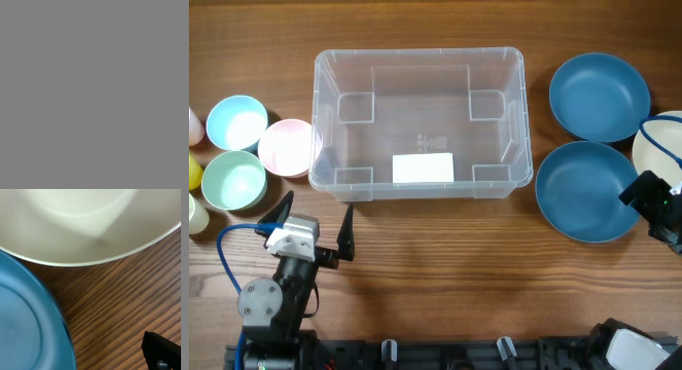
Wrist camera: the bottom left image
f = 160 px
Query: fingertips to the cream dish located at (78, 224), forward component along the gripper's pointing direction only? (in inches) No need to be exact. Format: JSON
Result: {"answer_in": 3}
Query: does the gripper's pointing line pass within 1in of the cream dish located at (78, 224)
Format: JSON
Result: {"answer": false}
